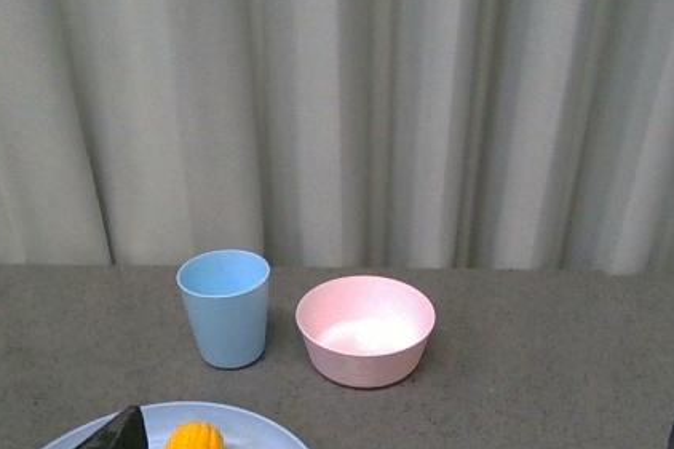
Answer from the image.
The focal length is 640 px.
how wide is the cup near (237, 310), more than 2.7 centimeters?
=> Yes.
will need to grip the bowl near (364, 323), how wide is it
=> 11.2 centimeters wide.
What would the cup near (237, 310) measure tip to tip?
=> Roughly 10.5 centimeters at its longest.
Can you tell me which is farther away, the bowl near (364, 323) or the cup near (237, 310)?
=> the bowl
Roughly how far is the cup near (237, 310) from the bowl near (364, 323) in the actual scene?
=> About 13.9 centimeters.
